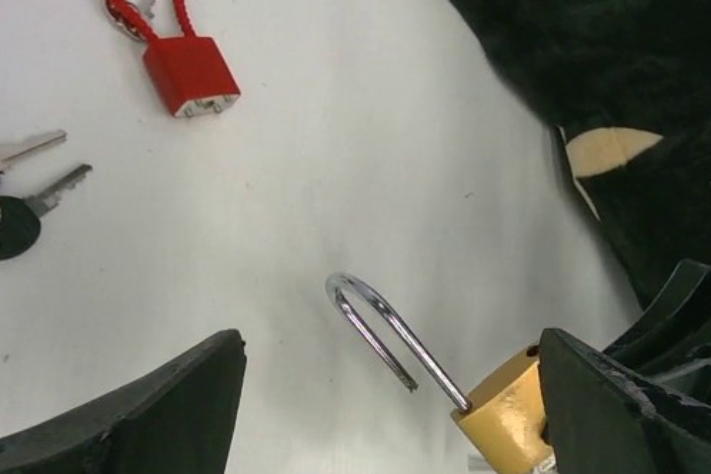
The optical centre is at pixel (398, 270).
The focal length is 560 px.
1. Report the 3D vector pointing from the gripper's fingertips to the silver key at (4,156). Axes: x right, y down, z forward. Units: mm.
(-150, -63, 64)
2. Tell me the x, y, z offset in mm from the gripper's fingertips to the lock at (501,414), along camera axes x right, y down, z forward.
(48, 44, 95)
